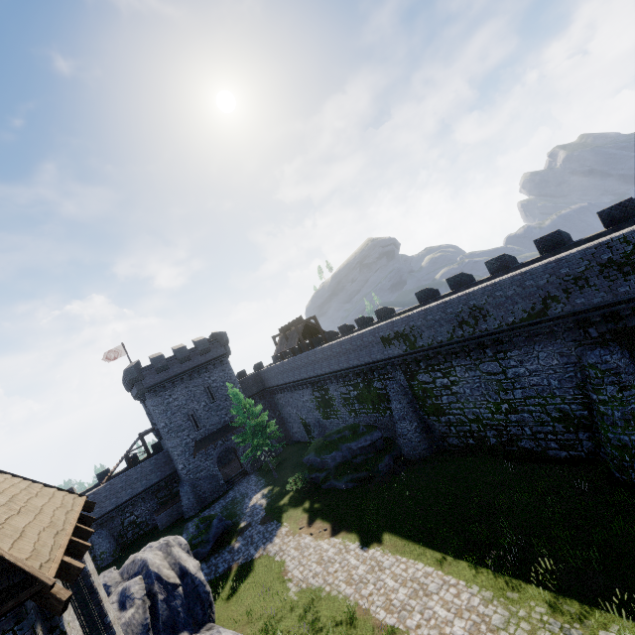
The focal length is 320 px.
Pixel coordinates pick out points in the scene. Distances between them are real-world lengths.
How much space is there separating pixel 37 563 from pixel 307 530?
64.3 ft

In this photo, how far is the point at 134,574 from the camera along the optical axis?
1269 centimetres

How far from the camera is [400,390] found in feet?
80.7

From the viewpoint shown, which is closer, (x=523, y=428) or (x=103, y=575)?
(x=103, y=575)

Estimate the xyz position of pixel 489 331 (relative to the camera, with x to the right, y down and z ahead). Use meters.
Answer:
(9.54, 0.80, 17.59)

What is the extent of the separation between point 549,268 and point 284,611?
20.5 metres

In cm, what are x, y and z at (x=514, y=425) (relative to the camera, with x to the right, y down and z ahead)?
(1173, 641, 1891)

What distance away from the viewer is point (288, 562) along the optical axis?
1906 cm

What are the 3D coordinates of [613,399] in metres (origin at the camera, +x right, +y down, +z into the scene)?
(12.82, 3.54, 13.74)

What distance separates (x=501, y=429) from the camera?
773 inches

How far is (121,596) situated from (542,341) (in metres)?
21.2

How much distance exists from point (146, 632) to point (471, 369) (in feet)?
63.4

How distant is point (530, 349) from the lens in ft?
55.2

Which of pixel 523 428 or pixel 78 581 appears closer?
pixel 78 581

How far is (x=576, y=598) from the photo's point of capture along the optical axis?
10.6 metres

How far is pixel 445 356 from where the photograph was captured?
20.8 meters

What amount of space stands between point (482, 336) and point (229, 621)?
20.1 meters

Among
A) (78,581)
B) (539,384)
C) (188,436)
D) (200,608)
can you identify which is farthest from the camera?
(188,436)

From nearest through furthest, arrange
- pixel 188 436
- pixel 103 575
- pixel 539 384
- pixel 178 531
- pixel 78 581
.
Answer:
1. pixel 78 581
2. pixel 103 575
3. pixel 539 384
4. pixel 178 531
5. pixel 188 436

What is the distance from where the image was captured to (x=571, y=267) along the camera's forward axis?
1393 cm

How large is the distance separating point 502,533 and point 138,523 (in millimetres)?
36354

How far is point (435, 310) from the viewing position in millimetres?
19797

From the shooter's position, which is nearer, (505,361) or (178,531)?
(505,361)
